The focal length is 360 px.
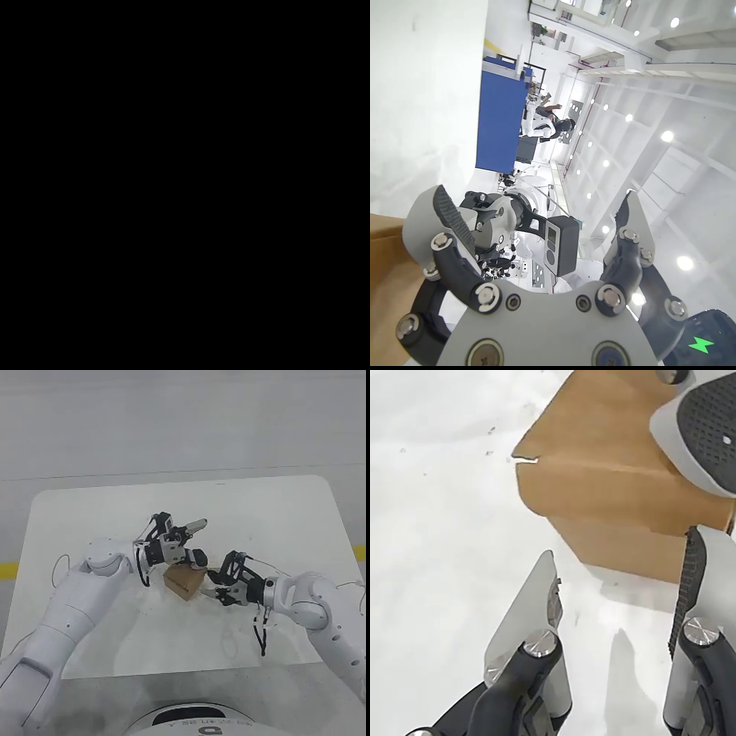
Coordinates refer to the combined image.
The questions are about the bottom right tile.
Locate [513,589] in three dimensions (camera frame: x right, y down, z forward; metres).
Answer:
(-0.026, 0.024, 0.233)

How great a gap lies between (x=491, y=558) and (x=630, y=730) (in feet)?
0.440

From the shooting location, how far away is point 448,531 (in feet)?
0.877

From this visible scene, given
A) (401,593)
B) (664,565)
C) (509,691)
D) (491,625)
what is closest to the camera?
(509,691)

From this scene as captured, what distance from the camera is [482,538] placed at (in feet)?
0.838

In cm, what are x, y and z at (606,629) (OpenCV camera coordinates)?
(2.7, 4.5, 20.3)

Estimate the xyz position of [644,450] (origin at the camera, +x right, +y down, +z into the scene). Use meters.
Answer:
(0.030, -0.035, 0.123)

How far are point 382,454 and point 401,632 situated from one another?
0.496 feet

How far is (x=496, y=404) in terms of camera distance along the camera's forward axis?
0.300 meters

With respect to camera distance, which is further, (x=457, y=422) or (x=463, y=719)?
(x=457, y=422)

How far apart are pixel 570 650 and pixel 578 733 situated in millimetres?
43

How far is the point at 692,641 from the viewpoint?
3.14 inches

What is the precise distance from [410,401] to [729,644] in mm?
336

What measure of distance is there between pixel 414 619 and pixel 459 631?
33 mm

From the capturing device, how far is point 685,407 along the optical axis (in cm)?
9.1

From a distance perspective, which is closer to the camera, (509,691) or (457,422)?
(509,691)

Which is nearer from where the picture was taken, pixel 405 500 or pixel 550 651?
pixel 550 651

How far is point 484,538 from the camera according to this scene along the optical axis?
25.5 cm

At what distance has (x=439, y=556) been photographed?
26.2cm

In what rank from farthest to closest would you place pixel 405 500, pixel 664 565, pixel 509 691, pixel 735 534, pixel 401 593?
pixel 405 500 → pixel 401 593 → pixel 735 534 → pixel 664 565 → pixel 509 691

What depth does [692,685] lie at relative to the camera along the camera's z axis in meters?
0.080

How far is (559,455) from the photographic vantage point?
134mm

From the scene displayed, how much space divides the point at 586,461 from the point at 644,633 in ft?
0.355
